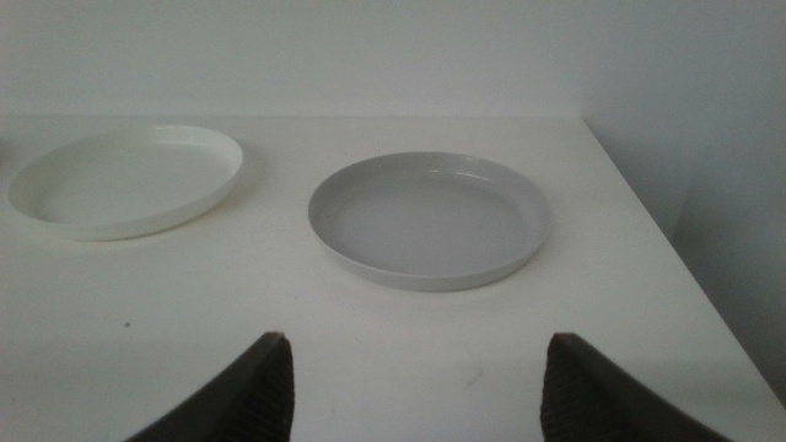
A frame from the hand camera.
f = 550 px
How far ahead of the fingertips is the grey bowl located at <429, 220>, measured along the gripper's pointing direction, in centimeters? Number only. 32.2
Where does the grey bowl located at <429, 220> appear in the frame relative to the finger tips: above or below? above
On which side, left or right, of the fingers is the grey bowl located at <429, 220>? right
